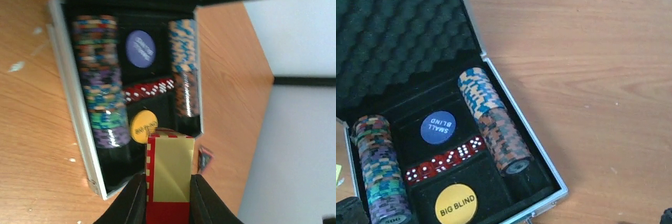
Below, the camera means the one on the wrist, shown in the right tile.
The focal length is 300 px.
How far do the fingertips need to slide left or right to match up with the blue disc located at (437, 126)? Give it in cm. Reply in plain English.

For the blue disc located at (437, 126): 9.7 centimetres to the left.

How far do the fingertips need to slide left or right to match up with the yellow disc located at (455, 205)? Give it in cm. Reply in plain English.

For the yellow disc located at (455, 205): 6.3 centimetres to the left.

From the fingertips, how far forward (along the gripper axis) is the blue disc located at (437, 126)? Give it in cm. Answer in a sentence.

I'd say 26.2 centimetres.

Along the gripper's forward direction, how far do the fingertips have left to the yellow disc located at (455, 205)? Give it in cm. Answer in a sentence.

The yellow disc located at (455, 205) is 17.1 centimetres ahead.

